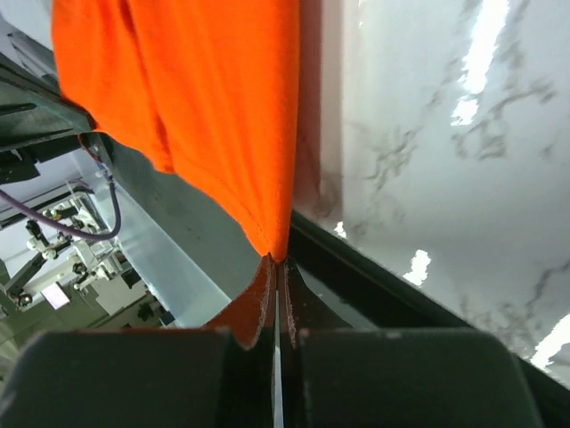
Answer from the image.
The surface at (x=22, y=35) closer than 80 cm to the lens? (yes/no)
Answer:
Yes
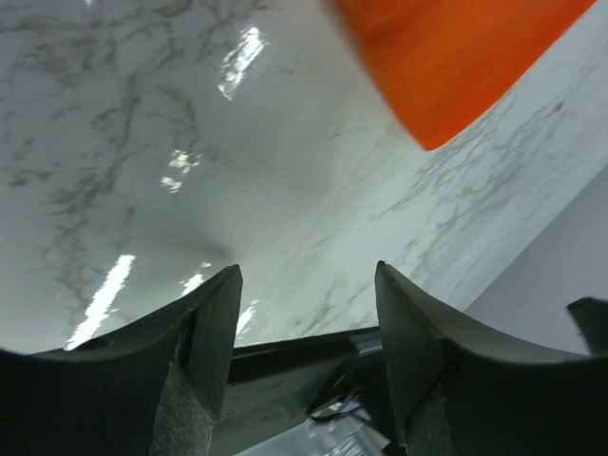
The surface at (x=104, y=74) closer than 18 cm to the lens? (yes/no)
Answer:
Yes
